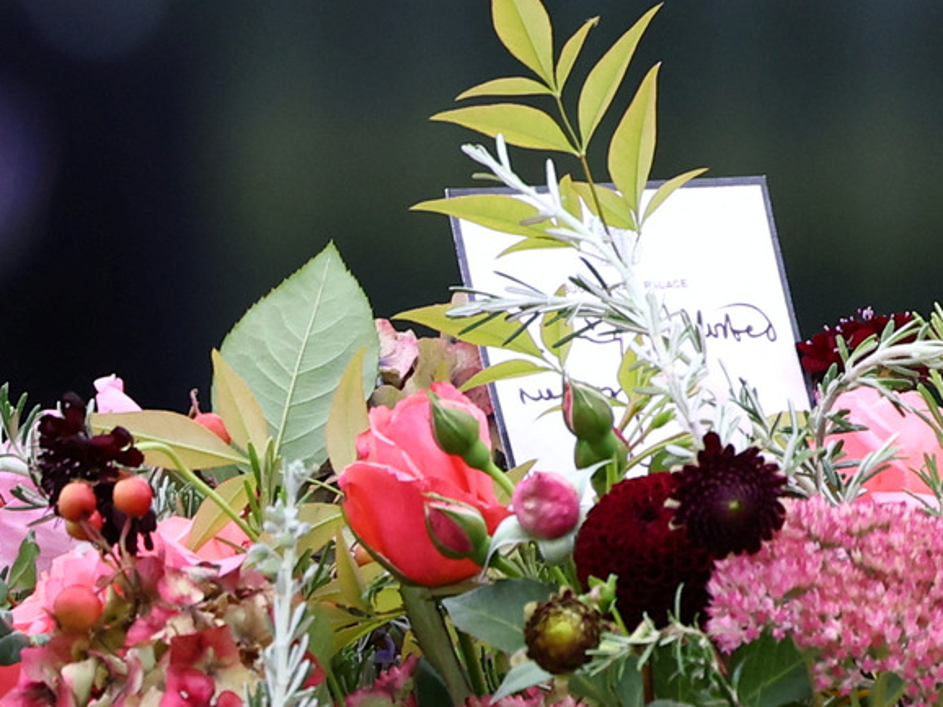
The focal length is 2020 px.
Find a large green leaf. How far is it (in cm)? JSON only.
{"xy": [304, 351], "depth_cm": 78.4}
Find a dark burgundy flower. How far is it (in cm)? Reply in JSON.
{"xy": [90, 467], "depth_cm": 61.9}
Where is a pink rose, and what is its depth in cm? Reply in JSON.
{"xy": [925, 446], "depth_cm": 73.3}
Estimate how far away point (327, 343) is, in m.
0.786
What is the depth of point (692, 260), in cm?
93.3
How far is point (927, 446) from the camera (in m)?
0.733
